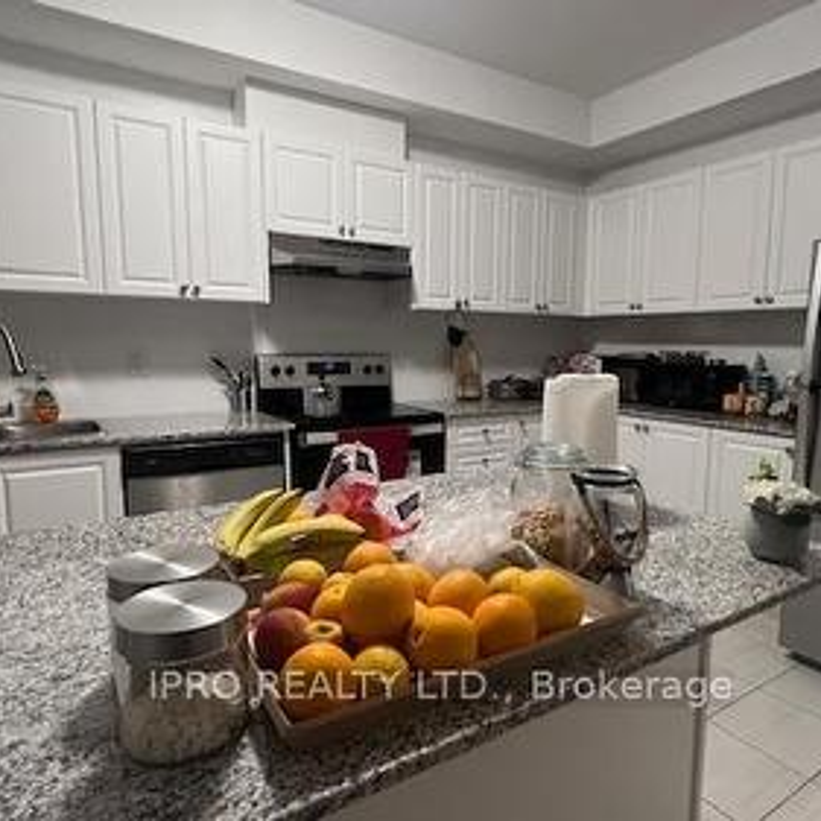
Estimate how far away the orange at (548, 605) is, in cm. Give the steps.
Edge pixels: (539, 567), (569, 628)
Actual size ≈ 8.5 cm
Apparent size = √((569 - 539)² + (628 - 567)²) = 68 px
Focal length ≈ 610 px
Distance = focal length · actual size / apparent size = 610 · 8.5 / 68 = 76.2 cm
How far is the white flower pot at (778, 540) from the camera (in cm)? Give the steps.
Edge pixels: (744, 536), (810, 536)
Actual size ≈ 12.0 cm
Apparent size = 810 - 744 = 66 px
Distance = focal length · actual size / apparent size = 610 · 12.0 / 66 = 110.9 cm
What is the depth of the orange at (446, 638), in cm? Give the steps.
Edge pixels: (406, 639), (477, 639)
Actual size ≈ 7.9 cm
Apparent size = 477 - 406 = 71 px
Distance = focal length · actual size / apparent size = 610 · 7.9 / 71 = 67.9 cm
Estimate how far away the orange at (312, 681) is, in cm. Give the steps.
Edge pixels: (314, 641), (314, 718)
Actual size ≈ 7.6 cm
Apparent size = 718 - 641 = 77 px
Distance = focal length · actual size / apparent size = 610 · 7.6 / 77 = 60.2 cm
